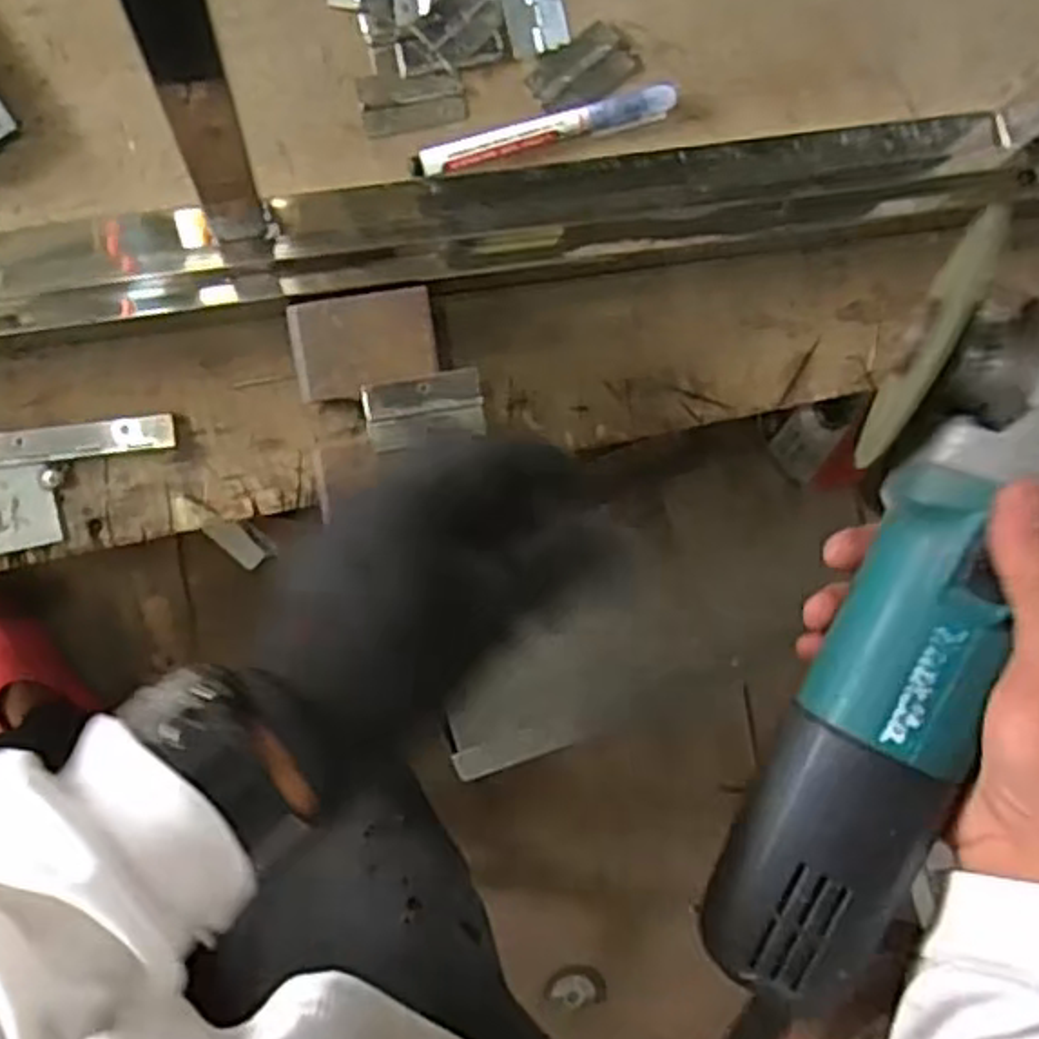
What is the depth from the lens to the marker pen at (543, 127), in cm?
51.4
